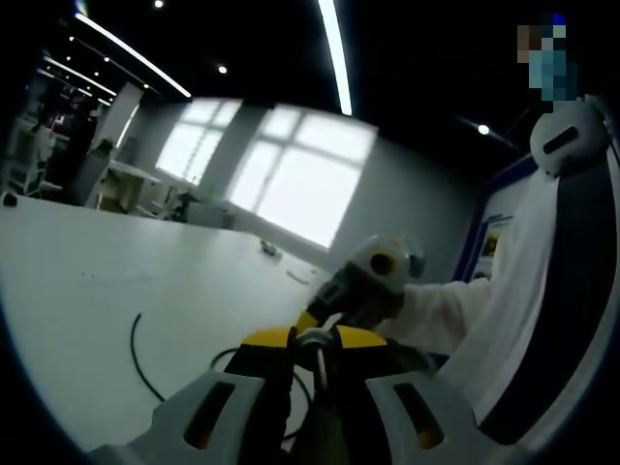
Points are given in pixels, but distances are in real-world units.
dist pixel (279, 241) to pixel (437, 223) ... 1.97 metres
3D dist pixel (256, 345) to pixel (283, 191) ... 2.61 metres
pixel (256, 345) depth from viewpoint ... 0.08 metres
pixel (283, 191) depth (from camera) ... 2.59 metres
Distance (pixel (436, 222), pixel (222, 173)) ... 3.00 metres
